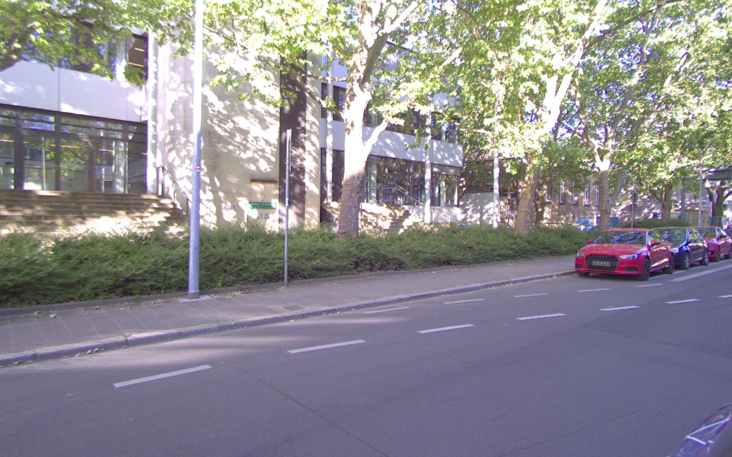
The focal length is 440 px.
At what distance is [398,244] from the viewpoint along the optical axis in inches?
481

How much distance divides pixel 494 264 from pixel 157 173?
12871 millimetres

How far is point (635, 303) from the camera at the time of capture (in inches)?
334

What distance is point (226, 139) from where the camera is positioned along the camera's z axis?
16726 mm

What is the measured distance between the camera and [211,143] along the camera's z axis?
16368mm

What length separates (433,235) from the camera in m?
13.6

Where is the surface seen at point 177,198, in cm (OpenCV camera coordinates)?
(-710, -106, 1625)

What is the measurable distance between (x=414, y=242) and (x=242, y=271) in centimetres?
612

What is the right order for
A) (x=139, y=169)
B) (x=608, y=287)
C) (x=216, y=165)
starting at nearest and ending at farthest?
(x=608, y=287) → (x=216, y=165) → (x=139, y=169)

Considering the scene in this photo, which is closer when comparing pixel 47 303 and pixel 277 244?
pixel 47 303

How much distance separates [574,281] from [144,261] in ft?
33.7

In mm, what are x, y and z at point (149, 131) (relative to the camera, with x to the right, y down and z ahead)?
(-7950, -3431, 15759)

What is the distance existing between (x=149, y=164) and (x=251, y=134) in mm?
3964

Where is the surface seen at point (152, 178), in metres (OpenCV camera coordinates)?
(-7.86, -1.76, 15.84)

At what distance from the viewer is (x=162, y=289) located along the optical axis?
7.77m

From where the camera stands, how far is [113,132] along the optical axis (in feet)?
63.6

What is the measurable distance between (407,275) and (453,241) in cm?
365

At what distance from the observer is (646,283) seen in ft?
37.3

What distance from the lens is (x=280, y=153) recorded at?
60.4 feet

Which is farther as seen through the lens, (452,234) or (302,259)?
(452,234)

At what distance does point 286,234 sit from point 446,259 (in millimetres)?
5027

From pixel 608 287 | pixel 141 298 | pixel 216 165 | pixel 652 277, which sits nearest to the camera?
pixel 141 298

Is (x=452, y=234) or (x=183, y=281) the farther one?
(x=452, y=234)
